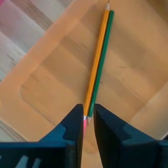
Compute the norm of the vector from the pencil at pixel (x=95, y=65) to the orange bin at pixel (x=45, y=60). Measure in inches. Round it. 3 inches.
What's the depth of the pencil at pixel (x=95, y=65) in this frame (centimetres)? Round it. 23 centimetres.
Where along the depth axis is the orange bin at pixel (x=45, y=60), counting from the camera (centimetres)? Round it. 23 centimetres.
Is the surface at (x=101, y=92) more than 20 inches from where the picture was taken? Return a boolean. False
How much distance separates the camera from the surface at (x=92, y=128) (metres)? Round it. 0.25 metres.
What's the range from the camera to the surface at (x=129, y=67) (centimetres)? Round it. 24 centimetres.
